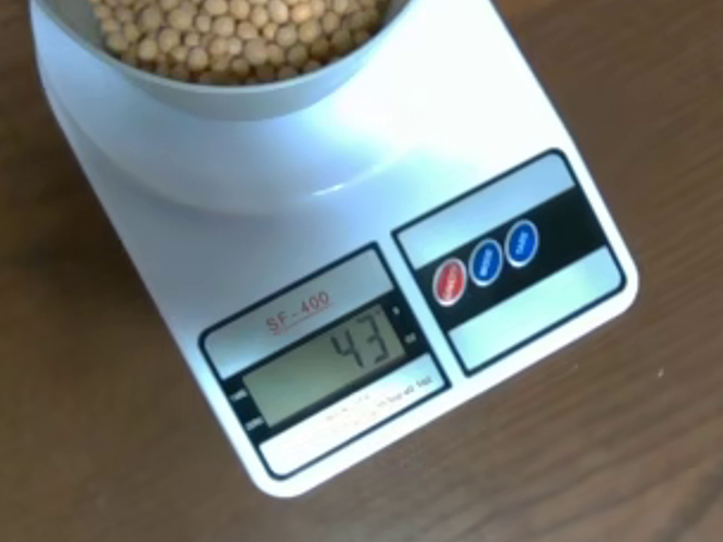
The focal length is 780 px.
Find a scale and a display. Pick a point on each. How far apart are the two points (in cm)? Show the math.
Scale: pixel (374, 243), depth ≈ 25.9 cm
Display: pixel (357, 348), depth ≈ 25.7 cm
Offset across the image ≈ 3.5 cm
Depth offset = 25.9 - 25.7 = 0.2 cm
Straight-line distance = √(offset across the image² + depth offset²) = √(3.5² + 0.2²) = 3.5 cm
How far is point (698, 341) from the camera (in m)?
0.286
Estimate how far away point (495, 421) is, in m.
0.276
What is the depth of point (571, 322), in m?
0.268
